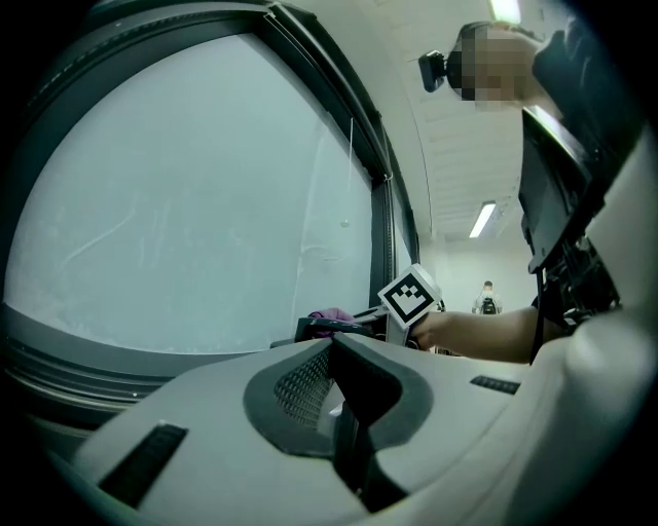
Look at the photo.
The depth of the point at [370, 316] is 23.4 cm.
Between the point at [342, 342] and the point at [303, 297], the object deeper in the scene is the point at [303, 297].
Judging by eye, the point at [309, 345] is 9.3 cm from the camera.
Of the point at [342, 258] and the point at [415, 311], the camera is closer to the point at [415, 311].
The actual distance between the point at [415, 311] and the point at [303, 297] is close to 19.6 cm.
